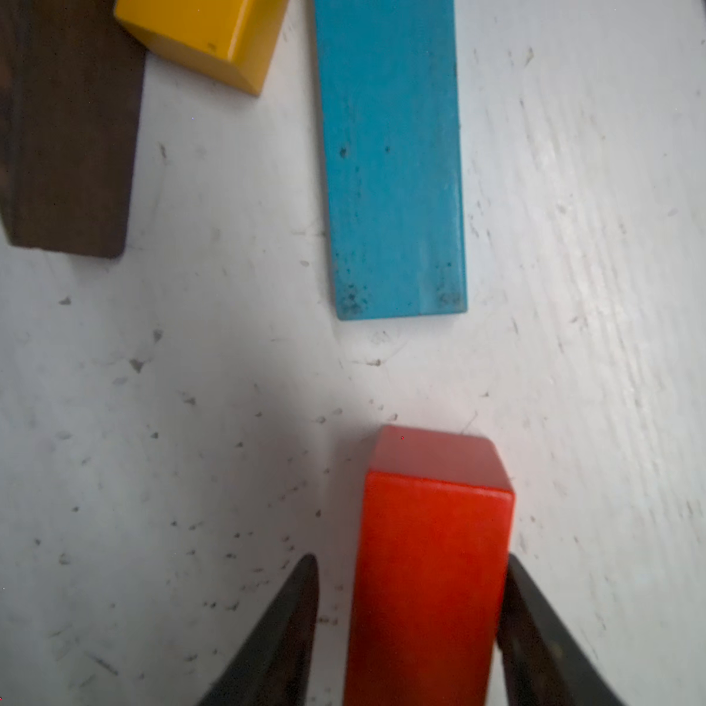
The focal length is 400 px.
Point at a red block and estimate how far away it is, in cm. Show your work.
Pixel: (438, 506)
Opposite edges: (356, 564), (503, 581)
Apparent size = sqrt((503 - 356)^2 + (581 - 564)^2) = 148 px
Real size: about 2.9 cm
Depth = focal length * real size / apparent size = 400 * 2.9 / 148 = 7.8 cm
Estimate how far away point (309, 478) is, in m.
0.109
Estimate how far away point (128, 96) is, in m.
0.098
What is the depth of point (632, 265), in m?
0.097
